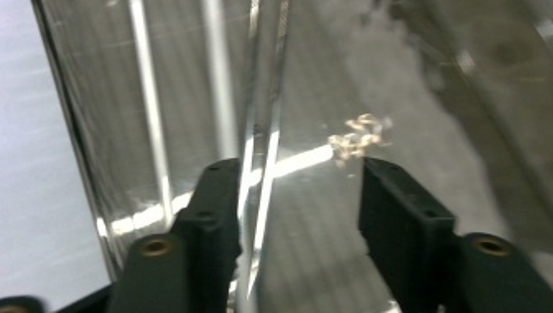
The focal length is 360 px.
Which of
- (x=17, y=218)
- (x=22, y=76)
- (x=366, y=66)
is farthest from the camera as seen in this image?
(x=366, y=66)

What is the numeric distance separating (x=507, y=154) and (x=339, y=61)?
0.13 m

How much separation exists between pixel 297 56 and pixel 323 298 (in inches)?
5.63

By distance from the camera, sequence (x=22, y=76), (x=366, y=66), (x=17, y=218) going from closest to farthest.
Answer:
1. (x=17, y=218)
2. (x=22, y=76)
3. (x=366, y=66)

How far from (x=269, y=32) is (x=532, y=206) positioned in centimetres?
20.0

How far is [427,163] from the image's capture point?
0.724 ft

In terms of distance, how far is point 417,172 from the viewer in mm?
217

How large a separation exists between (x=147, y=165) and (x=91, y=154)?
0.03m

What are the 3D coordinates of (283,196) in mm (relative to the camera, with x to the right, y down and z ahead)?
(4, 22, 194)

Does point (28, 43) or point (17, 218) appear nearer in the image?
point (17, 218)

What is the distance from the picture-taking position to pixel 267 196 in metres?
0.19

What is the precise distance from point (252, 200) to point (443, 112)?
0.462 feet

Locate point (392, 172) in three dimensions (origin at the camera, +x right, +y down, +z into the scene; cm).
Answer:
(3.1, 0.4, 9.5)

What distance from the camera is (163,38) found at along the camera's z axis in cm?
21.1

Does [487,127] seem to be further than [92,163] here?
Yes

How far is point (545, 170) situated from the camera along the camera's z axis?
23.7 cm

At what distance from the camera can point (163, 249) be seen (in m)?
0.07

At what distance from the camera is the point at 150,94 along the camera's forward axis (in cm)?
19.5

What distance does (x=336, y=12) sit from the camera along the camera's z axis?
245 mm

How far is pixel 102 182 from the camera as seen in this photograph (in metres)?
0.18

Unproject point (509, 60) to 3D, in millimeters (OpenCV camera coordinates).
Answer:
(172, -71, 265)

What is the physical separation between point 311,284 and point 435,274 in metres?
0.12

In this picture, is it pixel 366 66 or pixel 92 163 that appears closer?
pixel 92 163
